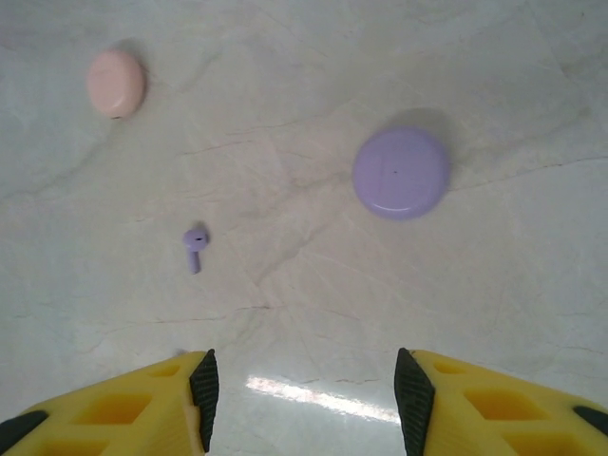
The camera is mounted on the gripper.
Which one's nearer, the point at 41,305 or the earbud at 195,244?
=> The earbud at 195,244.
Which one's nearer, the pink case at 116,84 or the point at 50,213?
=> The pink case at 116,84.
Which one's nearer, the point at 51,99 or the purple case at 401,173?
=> The purple case at 401,173.
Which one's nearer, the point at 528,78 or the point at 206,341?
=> The point at 528,78.
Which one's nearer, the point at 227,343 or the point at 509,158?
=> The point at 509,158.
